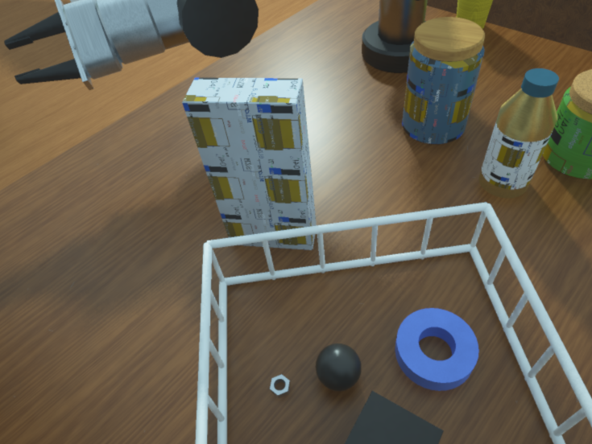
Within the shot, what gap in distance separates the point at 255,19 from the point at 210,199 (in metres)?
0.224

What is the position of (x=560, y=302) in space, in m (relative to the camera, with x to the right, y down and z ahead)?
(0.256, 0.077, 0.427)

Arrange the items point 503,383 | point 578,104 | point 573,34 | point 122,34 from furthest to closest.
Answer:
point 573,34 > point 122,34 > point 578,104 > point 503,383

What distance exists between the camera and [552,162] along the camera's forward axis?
1.742ft

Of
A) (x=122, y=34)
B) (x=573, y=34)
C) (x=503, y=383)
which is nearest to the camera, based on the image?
(x=503, y=383)

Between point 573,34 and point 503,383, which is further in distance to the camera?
point 573,34

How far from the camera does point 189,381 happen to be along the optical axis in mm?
412

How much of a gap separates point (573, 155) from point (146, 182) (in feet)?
1.703

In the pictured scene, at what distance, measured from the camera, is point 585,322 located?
412mm

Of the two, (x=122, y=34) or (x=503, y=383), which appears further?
(x=122, y=34)

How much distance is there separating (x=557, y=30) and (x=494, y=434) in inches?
38.81

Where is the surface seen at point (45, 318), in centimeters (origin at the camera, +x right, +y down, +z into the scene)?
(-26.2, 10.2, 47.0)

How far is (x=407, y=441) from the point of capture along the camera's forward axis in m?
0.311

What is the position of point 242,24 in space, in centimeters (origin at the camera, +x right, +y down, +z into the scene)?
(-6.3, -23.6, 53.4)

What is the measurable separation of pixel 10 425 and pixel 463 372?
401 mm

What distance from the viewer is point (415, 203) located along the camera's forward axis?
523 mm

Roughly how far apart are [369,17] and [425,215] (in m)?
0.550

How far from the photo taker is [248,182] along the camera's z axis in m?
0.424

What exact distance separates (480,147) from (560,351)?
1.045 ft

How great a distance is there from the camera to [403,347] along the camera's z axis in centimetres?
39.3

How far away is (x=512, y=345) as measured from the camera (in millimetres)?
397

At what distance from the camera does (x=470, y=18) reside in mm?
738
